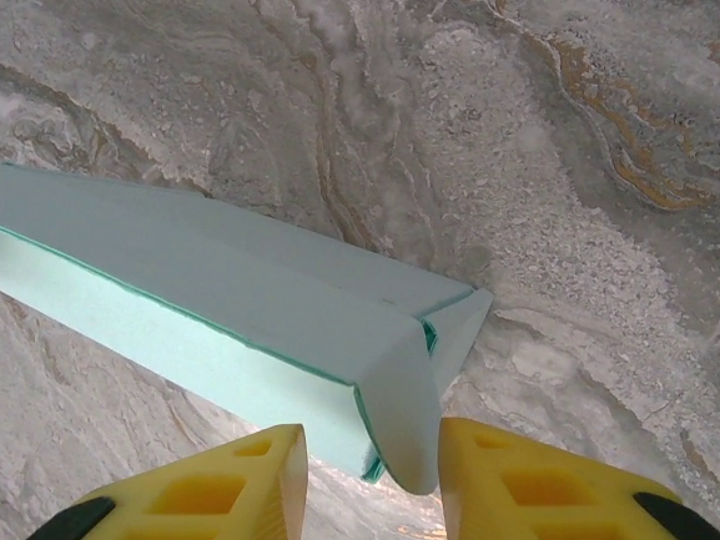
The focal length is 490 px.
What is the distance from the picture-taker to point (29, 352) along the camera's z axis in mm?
305

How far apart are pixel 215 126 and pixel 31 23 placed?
16.3cm

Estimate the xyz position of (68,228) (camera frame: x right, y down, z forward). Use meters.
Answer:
(-0.078, -0.011, 0.131)

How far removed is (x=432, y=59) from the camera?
0.705ft

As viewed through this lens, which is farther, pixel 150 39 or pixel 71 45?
pixel 71 45

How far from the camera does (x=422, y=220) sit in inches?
8.53

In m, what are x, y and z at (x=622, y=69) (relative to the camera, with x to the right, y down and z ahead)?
(0.104, -0.080, 0.188)

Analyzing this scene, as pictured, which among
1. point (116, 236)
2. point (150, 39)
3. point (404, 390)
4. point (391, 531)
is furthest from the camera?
point (150, 39)

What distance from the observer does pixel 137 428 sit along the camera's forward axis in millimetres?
273

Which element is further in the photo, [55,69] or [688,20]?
[55,69]

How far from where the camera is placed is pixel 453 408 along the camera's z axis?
0.212m

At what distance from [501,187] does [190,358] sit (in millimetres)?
141

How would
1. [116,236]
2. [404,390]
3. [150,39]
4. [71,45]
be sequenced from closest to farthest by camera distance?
[404,390], [116,236], [150,39], [71,45]

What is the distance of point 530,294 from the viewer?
200 mm

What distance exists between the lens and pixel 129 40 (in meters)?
0.278

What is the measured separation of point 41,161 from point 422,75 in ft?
0.796

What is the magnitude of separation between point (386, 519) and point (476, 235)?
13.4 cm

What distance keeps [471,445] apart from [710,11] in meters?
0.196

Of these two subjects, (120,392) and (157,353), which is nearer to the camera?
(157,353)

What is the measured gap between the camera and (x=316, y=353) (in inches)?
3.70

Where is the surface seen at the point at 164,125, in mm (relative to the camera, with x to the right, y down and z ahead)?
(-108, -80, 269)

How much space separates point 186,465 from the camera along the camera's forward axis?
74 millimetres
